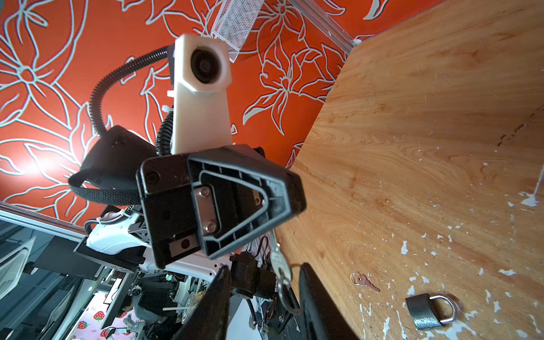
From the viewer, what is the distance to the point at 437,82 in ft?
1.167

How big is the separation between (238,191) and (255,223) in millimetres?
35

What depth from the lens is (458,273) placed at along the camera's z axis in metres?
0.231

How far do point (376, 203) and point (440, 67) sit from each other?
271mm

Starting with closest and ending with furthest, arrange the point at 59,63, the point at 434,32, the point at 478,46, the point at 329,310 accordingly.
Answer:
1. the point at 329,310
2. the point at 478,46
3. the point at 434,32
4. the point at 59,63

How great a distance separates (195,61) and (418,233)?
35.4 cm

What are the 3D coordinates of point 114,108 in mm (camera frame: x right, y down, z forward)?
(-487, -168, 613)

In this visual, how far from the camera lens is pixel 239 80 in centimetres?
68.6

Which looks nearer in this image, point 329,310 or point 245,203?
point 329,310

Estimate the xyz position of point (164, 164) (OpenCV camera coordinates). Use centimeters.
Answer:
(-6.4, 0.0, 12.0)

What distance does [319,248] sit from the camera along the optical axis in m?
0.443

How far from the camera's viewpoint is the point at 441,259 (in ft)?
0.818

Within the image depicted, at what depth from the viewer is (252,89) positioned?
0.705 metres

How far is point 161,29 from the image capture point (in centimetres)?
59.7

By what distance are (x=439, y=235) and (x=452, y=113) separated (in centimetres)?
18.8

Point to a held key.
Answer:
(277, 258)

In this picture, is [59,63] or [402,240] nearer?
[402,240]

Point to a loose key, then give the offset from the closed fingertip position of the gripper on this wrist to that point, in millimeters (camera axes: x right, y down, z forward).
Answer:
(363, 281), offset (167, 136, 229)

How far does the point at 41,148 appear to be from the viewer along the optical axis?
23.25 inches
